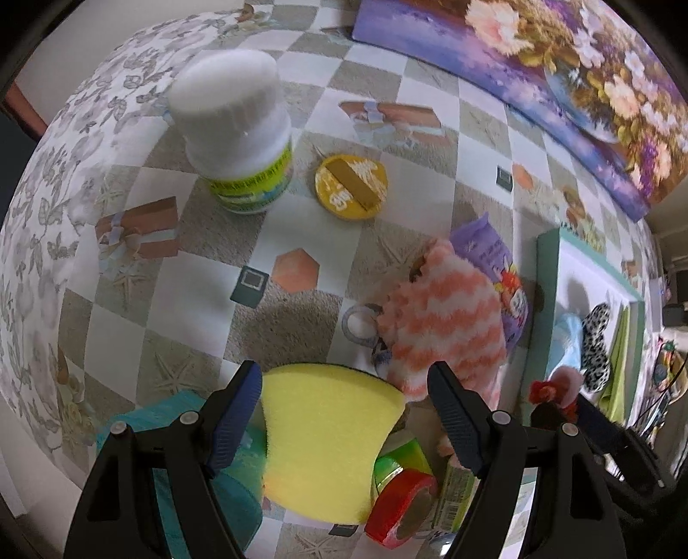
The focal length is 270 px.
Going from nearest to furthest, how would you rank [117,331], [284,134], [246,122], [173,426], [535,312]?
[173,426] < [246,122] < [284,134] < [117,331] < [535,312]

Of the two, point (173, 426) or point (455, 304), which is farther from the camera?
point (455, 304)

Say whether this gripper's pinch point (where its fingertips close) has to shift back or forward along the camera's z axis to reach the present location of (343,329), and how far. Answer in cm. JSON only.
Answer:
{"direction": "forward", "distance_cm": 3.9}

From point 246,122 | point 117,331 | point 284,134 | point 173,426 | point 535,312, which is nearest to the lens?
point 173,426

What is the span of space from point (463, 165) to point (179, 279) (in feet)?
0.809

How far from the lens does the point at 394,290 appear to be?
176 millimetres

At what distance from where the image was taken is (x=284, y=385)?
12.3 cm

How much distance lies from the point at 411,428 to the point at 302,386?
9.8 cm

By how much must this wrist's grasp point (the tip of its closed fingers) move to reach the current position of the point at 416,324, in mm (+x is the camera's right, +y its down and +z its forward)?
(37, -20, -1)

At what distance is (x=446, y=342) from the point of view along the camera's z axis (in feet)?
0.395

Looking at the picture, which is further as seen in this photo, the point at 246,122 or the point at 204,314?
the point at 204,314

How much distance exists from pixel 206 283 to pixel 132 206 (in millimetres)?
105

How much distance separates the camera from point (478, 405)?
78 millimetres

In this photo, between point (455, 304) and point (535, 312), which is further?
point (535, 312)

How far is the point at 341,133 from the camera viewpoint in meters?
0.185

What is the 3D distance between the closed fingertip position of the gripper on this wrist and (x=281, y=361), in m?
0.051

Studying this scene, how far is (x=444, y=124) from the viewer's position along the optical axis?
200 mm

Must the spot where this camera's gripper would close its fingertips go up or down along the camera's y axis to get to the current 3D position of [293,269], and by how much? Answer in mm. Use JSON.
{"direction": "up", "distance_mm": 51}

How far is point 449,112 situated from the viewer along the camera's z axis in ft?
0.668

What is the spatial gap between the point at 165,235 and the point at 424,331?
0.185m

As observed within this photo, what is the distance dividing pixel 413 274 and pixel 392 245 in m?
0.025

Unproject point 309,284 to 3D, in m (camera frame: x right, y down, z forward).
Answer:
(-0.021, -0.007, 0.170)

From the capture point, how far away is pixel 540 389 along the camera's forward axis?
0.343 ft

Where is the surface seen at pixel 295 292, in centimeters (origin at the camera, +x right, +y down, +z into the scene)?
(-3.0, -0.2, 16.8)

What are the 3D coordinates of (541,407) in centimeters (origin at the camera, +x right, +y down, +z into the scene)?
(10.2, 5.8, 9.8)

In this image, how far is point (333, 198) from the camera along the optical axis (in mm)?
162

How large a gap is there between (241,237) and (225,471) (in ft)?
0.465
